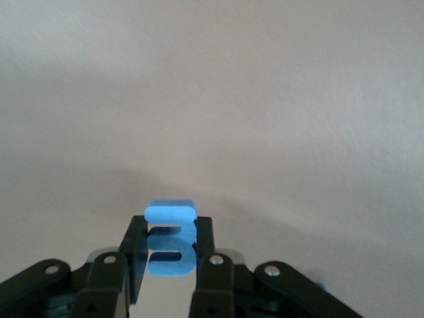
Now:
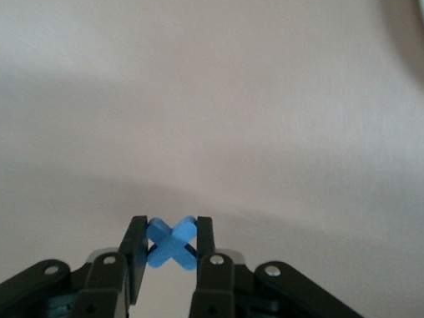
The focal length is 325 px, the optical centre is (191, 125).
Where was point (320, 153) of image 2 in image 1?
[379, 127]
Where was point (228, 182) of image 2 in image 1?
[280, 154]
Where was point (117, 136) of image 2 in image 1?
[165, 103]
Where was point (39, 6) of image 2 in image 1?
out of view
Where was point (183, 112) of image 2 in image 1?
[236, 79]
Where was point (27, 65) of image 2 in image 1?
[74, 26]
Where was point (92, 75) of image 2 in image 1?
[141, 38]
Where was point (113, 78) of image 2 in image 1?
[164, 41]
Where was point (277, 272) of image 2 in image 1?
on the gripper
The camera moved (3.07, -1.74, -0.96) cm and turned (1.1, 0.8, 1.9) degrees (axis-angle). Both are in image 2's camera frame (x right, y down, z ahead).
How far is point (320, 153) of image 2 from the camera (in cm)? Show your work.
In image 1: (379, 127)
Lens distortion: small
Corrected for the turn = (379, 127) rotated by (-1.1, -0.8, -1.9) degrees = (373, 127)
Shift in x = 373 − 320 = 53 px
Pixels from centre = 373 − 191 = 182 px
Depth = (focal length × move right − pixels from centre × move ahead) / shift = (325 × 3.07 − 182 × (-0.96)) / 53 = (997.75 − (-174.72)) / 53 = 1172.47 / 53 = 22.1 cm
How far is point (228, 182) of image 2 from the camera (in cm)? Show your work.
In image 1: (280, 154)
Lens distortion: small
Corrected for the turn = (280, 154) rotated by (-1.1, -0.8, -1.9) degrees = (276, 157)
Shift in x = 276 − 228 = 48 px
Pixels from centre = 276 − 191 = 85 px
Depth = (focal length × move right − pixels from centre × move ahead) / shift = (325 × 3.07 − 85 × (-0.96)) / 48 = (997.75 − (-81.6)) / 48 = 1079.35 / 48 = 22.5 cm
